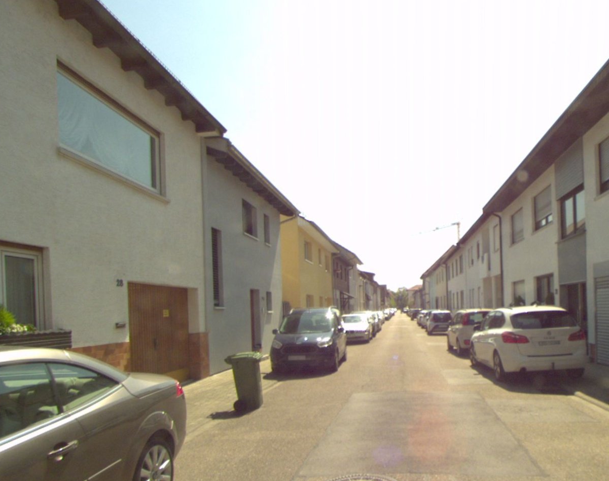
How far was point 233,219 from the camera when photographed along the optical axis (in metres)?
14.4

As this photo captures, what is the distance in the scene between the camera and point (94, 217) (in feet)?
27.4

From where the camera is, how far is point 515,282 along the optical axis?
17762mm

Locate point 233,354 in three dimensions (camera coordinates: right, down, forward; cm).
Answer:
(-190, 326, 1351)

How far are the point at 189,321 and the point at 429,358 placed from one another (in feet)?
24.9

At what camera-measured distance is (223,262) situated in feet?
43.9

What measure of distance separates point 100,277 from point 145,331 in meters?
1.90

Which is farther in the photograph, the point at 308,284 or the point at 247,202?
the point at 308,284

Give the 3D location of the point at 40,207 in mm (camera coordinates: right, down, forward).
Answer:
(-3429, -373, 7303)

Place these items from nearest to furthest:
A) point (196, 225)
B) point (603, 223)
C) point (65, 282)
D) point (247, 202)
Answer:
1. point (65, 282)
2. point (603, 223)
3. point (196, 225)
4. point (247, 202)

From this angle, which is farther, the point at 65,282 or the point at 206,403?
the point at 206,403

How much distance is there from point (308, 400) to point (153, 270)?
395 centimetres

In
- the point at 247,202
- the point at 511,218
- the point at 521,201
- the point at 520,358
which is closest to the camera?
the point at 520,358

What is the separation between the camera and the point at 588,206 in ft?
35.0

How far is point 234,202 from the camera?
1463 cm

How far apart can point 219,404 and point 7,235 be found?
437 centimetres

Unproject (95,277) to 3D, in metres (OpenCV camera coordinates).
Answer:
(-3.18, 0.65, 8.19)

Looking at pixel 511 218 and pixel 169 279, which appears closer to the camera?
pixel 169 279

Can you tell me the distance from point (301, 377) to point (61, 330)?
6.09 metres

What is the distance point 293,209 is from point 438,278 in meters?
41.8

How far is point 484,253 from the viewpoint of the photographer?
2562 cm

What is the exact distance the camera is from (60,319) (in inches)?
288

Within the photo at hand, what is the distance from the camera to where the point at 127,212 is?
922cm
